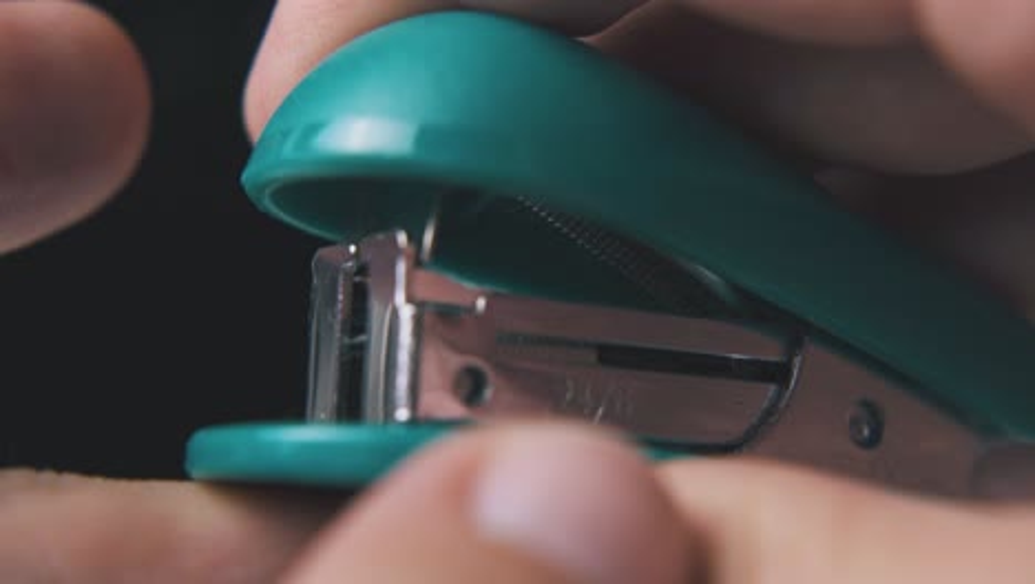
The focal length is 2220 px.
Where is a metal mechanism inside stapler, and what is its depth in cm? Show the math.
Position in the image: (607, 372)
Edges: (315, 319), (985, 445)
Size in pixels = sqrt((985 - 315)^2 + (445 - 319)^2) = 682 px
Physical size ≈ 5.2 cm
Depth = focal length * physical size / size in pixels = 2220 * 5.2 / 682 = 16.9 cm
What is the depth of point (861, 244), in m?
0.175
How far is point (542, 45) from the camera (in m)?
0.161
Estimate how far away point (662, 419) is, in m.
0.171
